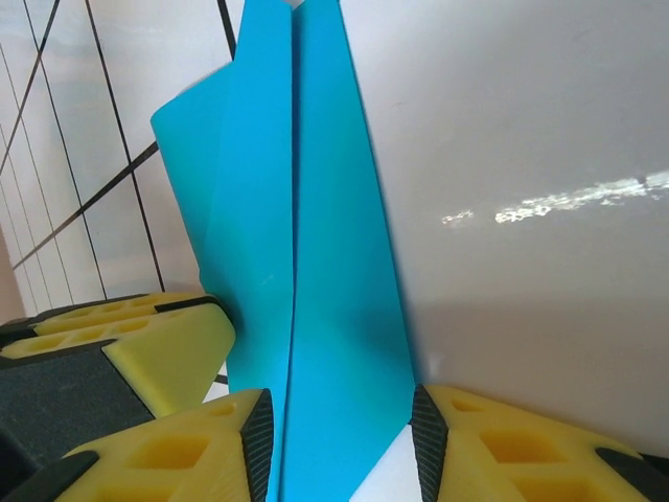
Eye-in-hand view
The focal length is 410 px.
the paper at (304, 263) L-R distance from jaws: Left by 0.010 m
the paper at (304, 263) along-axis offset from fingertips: 0.034 m
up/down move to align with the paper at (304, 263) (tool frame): Up by 0.019 m
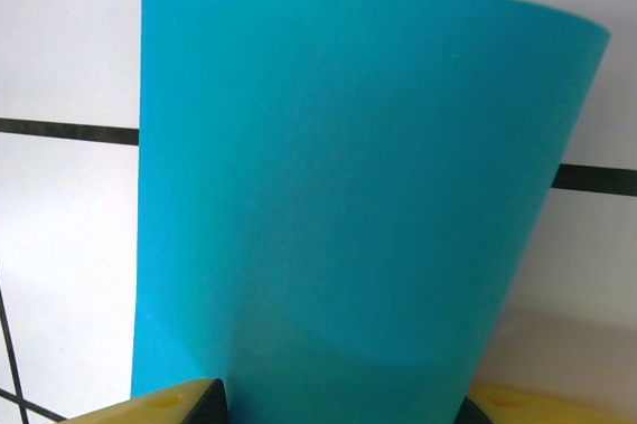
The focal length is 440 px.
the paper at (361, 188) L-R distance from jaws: Right by 0.004 m
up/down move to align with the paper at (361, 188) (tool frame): Up by 0.047 m
